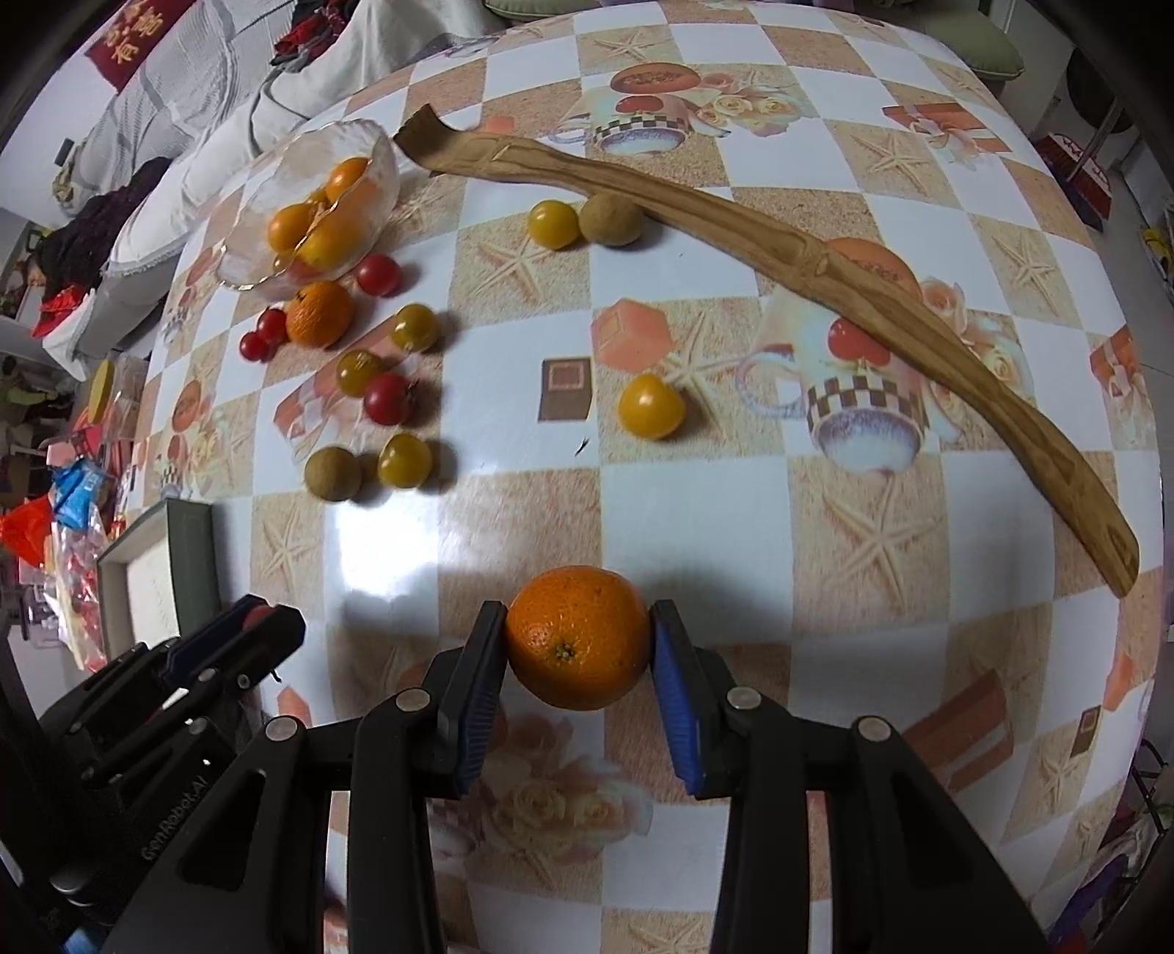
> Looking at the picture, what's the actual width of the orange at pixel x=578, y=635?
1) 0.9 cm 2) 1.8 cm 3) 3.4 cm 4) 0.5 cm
3) 3.4 cm
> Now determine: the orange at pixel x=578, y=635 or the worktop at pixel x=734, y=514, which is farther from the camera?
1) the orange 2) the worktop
2) the worktop
